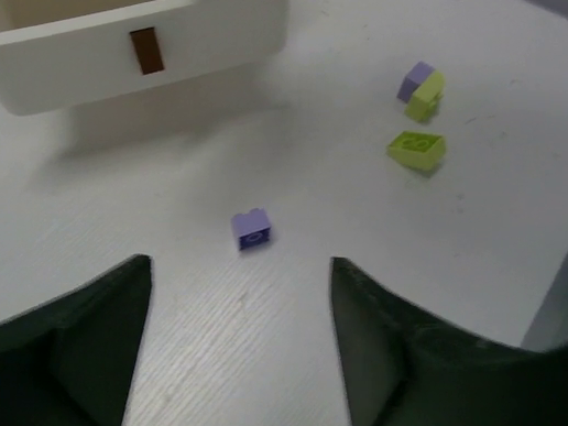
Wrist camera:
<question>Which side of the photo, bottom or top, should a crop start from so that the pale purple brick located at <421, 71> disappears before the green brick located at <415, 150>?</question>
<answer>Top.</answer>
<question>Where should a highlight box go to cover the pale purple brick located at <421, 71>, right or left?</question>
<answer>Right.</answer>
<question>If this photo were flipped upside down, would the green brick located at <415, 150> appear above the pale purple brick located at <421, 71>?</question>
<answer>Yes.</answer>
